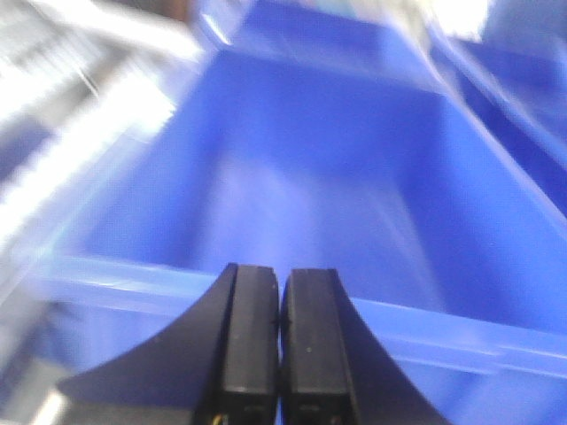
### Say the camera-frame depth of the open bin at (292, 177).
68.8 centimeters

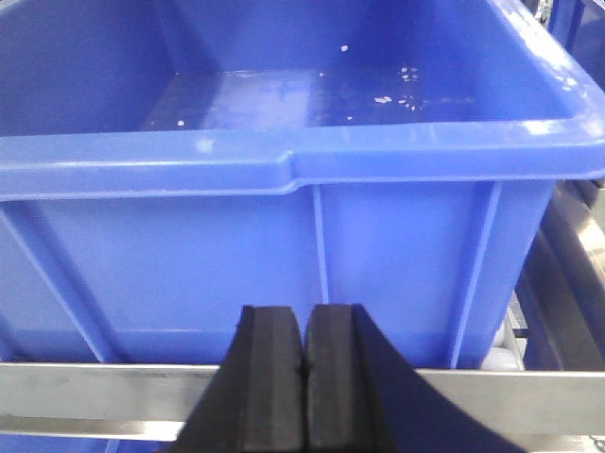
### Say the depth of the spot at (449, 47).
39.3 centimeters

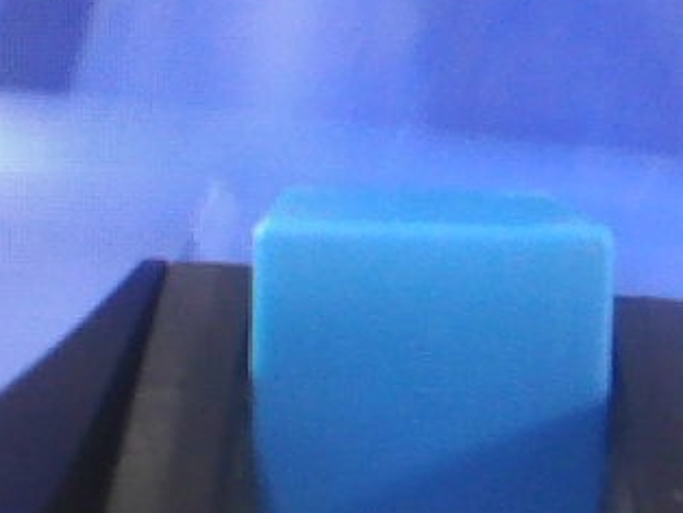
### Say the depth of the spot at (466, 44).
46.9 centimeters

